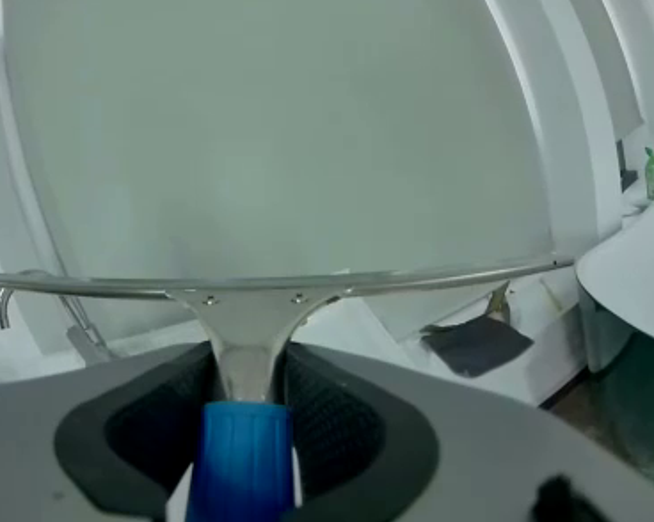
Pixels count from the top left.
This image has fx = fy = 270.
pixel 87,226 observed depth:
0.550 m
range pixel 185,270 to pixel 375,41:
0.810 m
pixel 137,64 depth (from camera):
0.457 m
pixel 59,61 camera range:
0.375 m
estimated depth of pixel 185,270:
0.651 m
